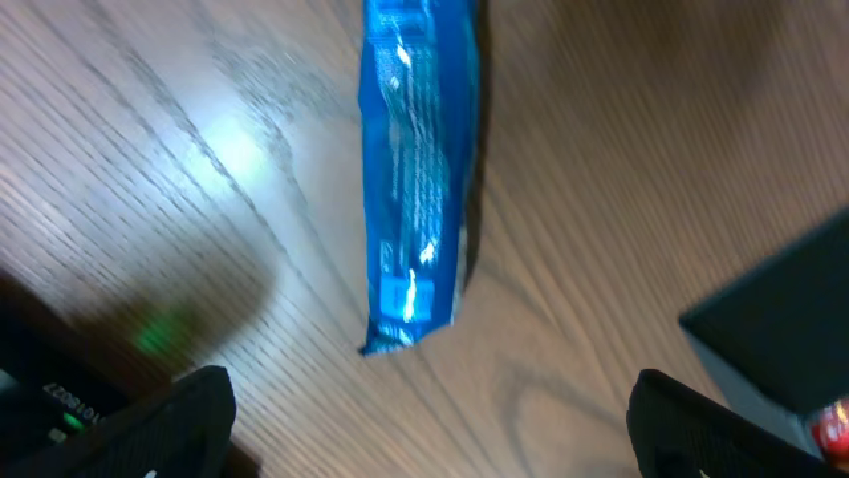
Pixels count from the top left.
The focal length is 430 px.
Fingertips: closer than 13 cm to the container near x=783, y=331? (yes/no) no
